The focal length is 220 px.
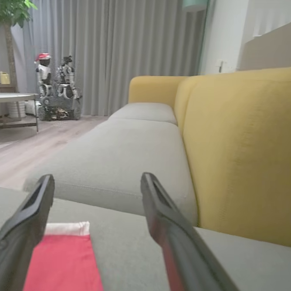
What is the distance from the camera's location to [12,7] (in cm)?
274.3

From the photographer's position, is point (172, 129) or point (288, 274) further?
point (172, 129)

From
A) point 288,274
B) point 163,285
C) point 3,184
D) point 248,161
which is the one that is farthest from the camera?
point 3,184

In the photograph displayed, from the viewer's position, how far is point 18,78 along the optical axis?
3441mm

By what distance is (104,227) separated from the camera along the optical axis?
388 mm

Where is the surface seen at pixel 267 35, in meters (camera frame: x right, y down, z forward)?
(0.618, -0.565, 1.305)

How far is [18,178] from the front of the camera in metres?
1.29

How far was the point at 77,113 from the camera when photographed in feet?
11.26

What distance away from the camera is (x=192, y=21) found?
3.44 metres

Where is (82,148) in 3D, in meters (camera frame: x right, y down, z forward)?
(-0.260, 0.010, 0.863)

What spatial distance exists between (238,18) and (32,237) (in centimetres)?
213.4

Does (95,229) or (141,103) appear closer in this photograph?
(95,229)

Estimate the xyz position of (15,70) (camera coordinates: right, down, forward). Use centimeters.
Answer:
(-199.5, -119.3, 307.7)

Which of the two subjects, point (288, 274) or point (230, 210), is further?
point (230, 210)

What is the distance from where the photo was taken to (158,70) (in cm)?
363.2

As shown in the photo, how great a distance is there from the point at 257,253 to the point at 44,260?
0.35 m

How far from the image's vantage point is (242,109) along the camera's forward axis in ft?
1.75

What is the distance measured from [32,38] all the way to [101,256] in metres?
4.34

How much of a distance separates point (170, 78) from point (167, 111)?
83.2 cm

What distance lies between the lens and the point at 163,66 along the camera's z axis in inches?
142.04

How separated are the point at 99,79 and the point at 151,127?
8.868ft

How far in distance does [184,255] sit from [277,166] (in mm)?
497

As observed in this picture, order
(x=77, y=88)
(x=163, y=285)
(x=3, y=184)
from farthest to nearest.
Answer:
(x=77, y=88)
(x=3, y=184)
(x=163, y=285)
